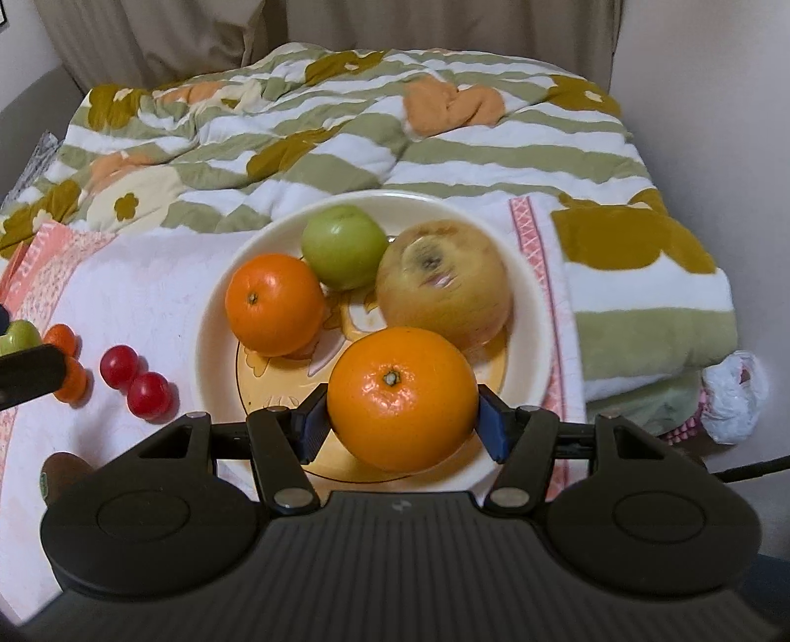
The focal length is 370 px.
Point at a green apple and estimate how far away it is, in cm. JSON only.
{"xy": [342, 247], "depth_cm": 20.1}
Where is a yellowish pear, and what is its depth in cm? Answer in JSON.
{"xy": [444, 284], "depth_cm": 16.3}
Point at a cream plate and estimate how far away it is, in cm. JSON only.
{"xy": [531, 315], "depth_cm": 18.8}
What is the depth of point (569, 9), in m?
0.81
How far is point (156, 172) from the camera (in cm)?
62.8
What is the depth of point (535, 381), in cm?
16.4
